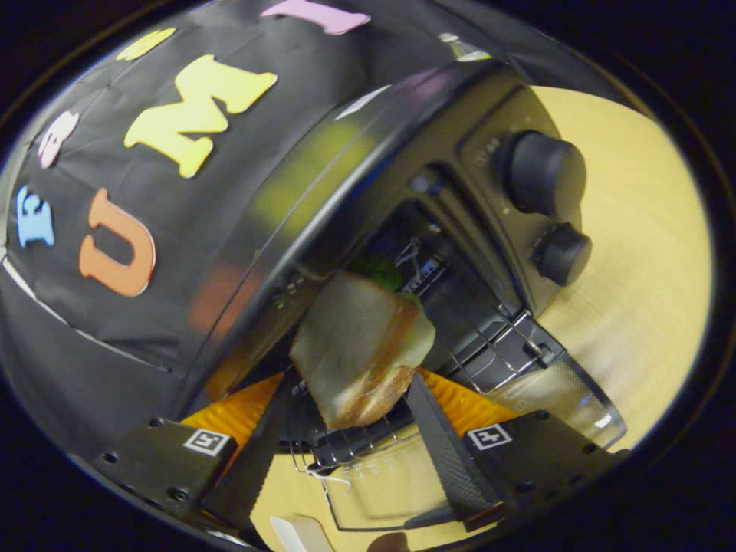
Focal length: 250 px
What's the camera's distance to the surface at (253, 140)?
around 45.8 centimeters
How far away does the surface at (271, 150) sit from the point where this was shot?
around 48.6 centimeters
What's the distance from my viewpoint to the surface at (167, 209)?
around 45.2 centimeters
Estimate how far from the lens the surface at (153, 267) is.
around 49.6 centimeters
What's the length of the vector from the surface at (497, 414) to the surface at (214, 162)?
around 68.5 centimeters
How much deeper does the surface at (215, 126) sit in the image than the surface at (497, 414)?
around 31.6 centimeters
How far from the camera would you say the surface at (214, 162) is?
around 44.9 centimeters
